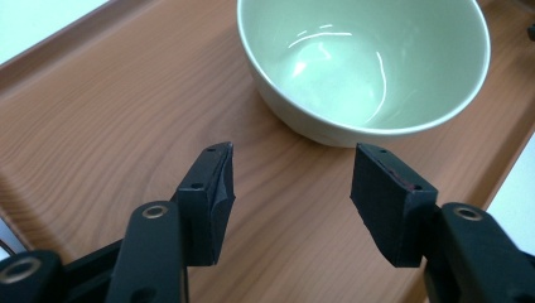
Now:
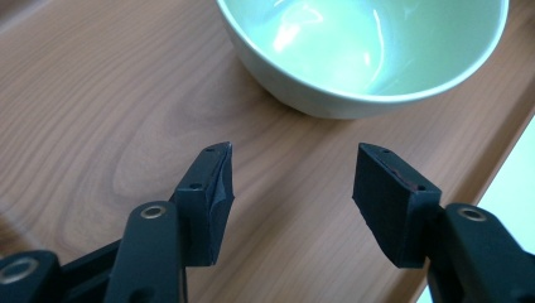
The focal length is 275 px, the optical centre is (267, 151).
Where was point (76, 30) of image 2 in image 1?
[116, 67]
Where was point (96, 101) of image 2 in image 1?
[131, 128]
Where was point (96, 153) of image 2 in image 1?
[129, 174]
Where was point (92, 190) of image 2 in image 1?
[125, 206]
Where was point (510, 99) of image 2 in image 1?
[504, 130]
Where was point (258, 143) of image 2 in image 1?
[273, 167]
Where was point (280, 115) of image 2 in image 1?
[293, 142]
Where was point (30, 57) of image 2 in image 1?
[77, 89]
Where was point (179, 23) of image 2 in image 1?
[205, 60]
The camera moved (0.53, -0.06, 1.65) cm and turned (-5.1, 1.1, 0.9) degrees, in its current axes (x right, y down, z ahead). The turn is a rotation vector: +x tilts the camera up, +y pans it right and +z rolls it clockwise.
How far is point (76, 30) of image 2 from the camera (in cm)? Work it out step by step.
Same point in image 1: (116, 67)
Lens distortion: small
Without the rotation = (116, 67) rotated by (5.1, -1.1, -0.9) degrees = (103, 41)
Disparity in x = 103 - 76 = 27 px
Pixels from centre = 103 - 267 = -164 px
Depth = (focal length × move right - pixels from centre × move ahead) / disparity = (275 × 0.53 - (-164) × 1.65) / 27 = (145.75 - (-270.6)) / 27 = 416.35 / 27 = 15.4 cm
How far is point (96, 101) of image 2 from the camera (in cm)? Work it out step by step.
Same point in image 1: (131, 128)
Lens distortion: small
Without the rotation = (131, 128) rotated by (5.1, -1.1, -0.9) degrees = (122, 105)
Disparity in x = 122 - 96 = 26 px
Pixels from centre = 122 - 267 = -145 px
Depth = (focal length × move right - pixels from centre × move ahead) / disparity = (275 × 0.53 - (-145) × 1.65) / 26 = (145.75 - (-239.25)) / 26 = 385 / 26 = 14.8 cm
